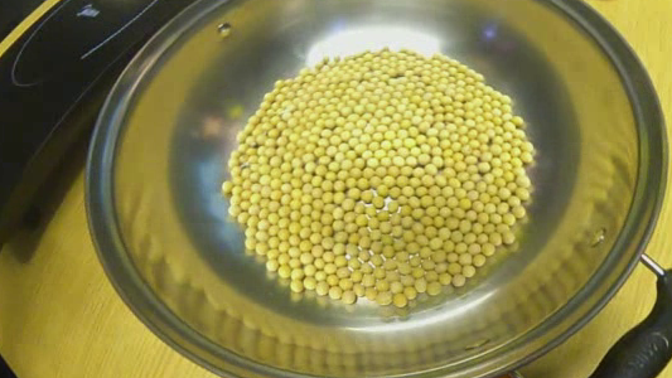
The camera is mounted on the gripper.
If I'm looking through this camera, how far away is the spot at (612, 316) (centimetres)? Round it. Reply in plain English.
Measured from the camera, the spot at (612, 316) is 16 cm away.

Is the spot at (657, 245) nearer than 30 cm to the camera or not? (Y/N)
Y

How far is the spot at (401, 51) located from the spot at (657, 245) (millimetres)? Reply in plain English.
The 3D distance between the spot at (401, 51) and the spot at (657, 245) comes to 200 mm.

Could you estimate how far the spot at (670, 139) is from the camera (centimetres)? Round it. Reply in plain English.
Along the camera's viewing axis, the spot at (670, 139) is 21 cm out.

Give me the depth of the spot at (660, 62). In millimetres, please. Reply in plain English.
The distance between the lens and the spot at (660, 62) is 240 mm.

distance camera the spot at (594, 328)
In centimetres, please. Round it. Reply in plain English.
Relative to the camera, the spot at (594, 328) sits at a depth of 16 cm.

